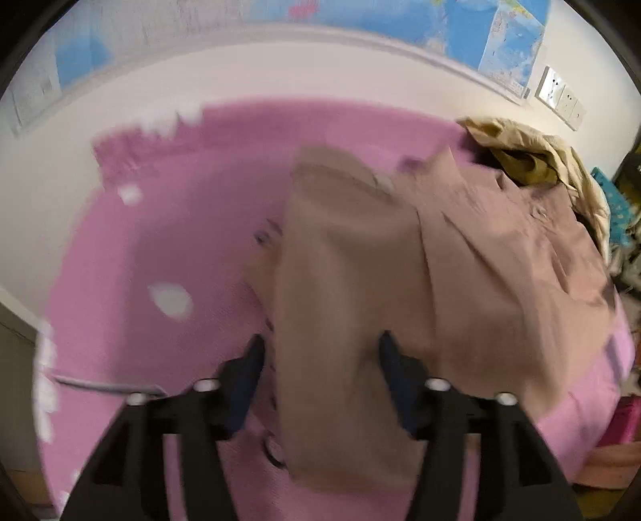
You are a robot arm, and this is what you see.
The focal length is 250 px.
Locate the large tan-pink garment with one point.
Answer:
[400, 260]
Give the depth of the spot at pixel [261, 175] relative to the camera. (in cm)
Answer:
I'd say 22 cm.
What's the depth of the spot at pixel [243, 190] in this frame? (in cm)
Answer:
It's 21 cm away.
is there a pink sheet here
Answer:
yes
